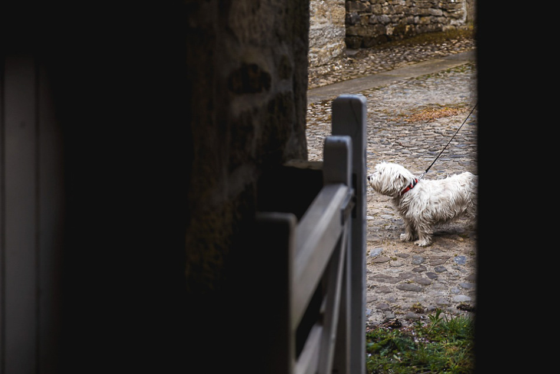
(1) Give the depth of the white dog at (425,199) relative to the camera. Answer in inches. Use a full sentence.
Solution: Looking through the camera, the white dog at (425,199) is about 194.1 in away.
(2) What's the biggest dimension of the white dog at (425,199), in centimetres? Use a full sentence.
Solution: The longest visible dimension of the white dog at (425,199) is 54.8 cm.
